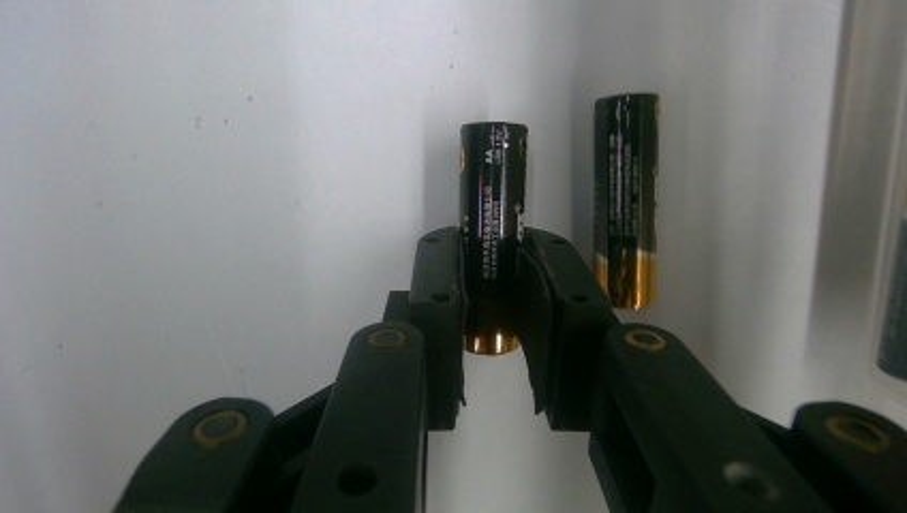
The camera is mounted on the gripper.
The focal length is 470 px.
(1) Am I right that the smooth black-and-gold battery at (625, 112) is wider than 2.4 centimeters? Answer yes or no.
Solution: No.
(2) What is the real-world size of the AA battery at (493, 142) at its longest? In cm, please. Tell me briefly.
Solution: Around 4.5 centimeters long.
(3) What would you say the width of the AA battery at (493, 142) is? In cm, please. Tell me briefly.
Solution: 1.1 centimeters or so.
(4) Determine the length of the smooth black-and-gold battery at (625, 112). In cm, please. Tell me briefly.
Solution: 4.7 centimeters end to end.
(5) Can you tell how far the smooth black-and-gold battery at (625, 112) is from the camera? In cm, please. Answer in a sentence.
Solution: It's roughly 10.1 centimeters from the lens.
(6) Distance from the smooth black-and-gold battery at (625, 112) to the AA battery at (493, 142)? In cm, please. Tell me briefly.
Solution: Roughly 3.6 centimeters.
